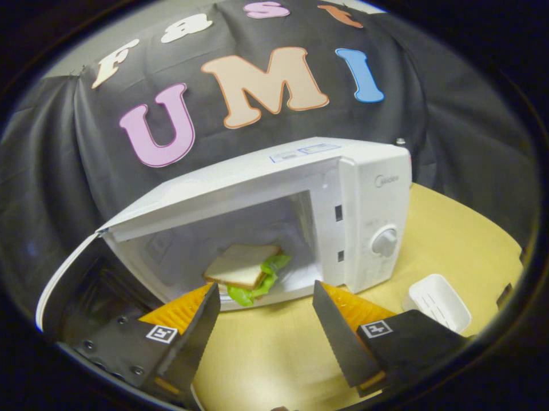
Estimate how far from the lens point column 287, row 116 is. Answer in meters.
0.523 m

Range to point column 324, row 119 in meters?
0.541 m

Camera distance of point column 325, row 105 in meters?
0.517 m

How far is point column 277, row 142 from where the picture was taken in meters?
0.560 m

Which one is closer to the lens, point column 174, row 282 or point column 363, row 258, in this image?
point column 363, row 258

